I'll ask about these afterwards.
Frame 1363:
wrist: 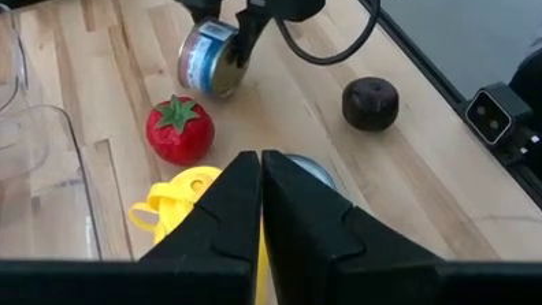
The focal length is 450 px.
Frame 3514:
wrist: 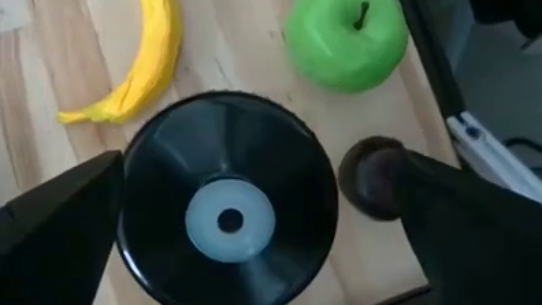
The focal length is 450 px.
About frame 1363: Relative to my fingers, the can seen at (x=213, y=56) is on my left.
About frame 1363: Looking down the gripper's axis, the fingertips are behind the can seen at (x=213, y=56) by thirty-four centimetres.
